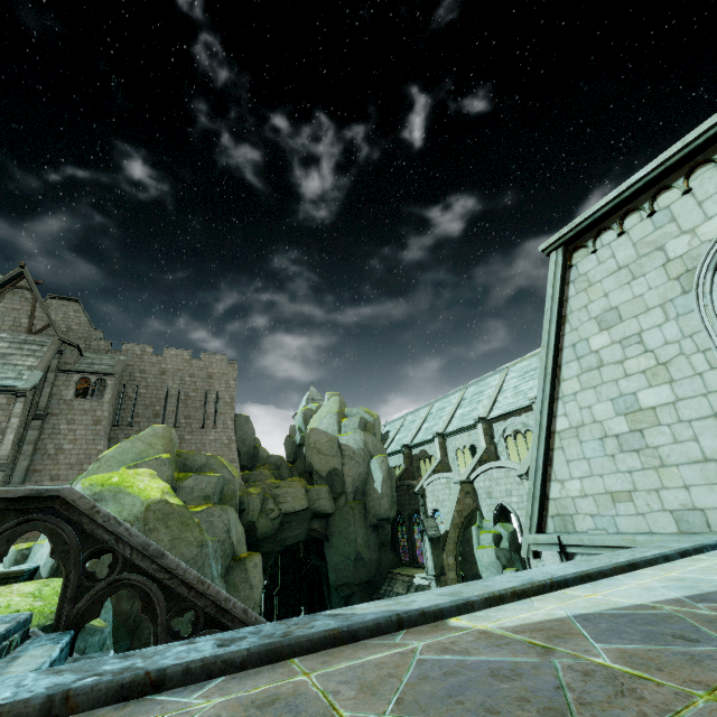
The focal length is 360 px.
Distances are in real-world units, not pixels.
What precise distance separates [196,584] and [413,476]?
38.2 meters

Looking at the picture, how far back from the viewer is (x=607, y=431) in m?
6.86

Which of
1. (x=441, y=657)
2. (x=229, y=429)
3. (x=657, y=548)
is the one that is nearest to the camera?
(x=441, y=657)

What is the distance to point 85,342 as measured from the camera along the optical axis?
3022 cm

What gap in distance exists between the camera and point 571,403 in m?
7.54

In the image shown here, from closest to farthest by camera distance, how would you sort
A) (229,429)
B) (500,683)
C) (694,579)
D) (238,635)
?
(500,683) → (238,635) → (694,579) → (229,429)

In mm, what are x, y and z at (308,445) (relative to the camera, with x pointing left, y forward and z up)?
(5080, 36531, -8847)

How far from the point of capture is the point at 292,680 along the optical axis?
5.78 ft

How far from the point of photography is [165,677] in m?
1.78

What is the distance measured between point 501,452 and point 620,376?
25.3 meters

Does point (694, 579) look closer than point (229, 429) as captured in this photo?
Yes

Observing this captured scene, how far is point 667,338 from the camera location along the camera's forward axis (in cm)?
620

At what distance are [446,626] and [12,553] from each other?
17838 millimetres

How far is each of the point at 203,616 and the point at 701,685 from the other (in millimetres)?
4347

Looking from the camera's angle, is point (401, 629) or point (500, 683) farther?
point (401, 629)

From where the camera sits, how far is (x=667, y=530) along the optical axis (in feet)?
19.3

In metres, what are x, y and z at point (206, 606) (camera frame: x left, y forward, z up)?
(1.71, 4.04, -2.80)

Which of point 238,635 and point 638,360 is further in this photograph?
point 638,360

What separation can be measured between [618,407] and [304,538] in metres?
30.1

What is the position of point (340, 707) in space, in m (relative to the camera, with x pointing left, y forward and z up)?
(0.08, 1.48, -1.44)

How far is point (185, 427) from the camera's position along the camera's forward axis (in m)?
31.1

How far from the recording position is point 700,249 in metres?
5.93

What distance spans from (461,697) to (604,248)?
8.29 meters
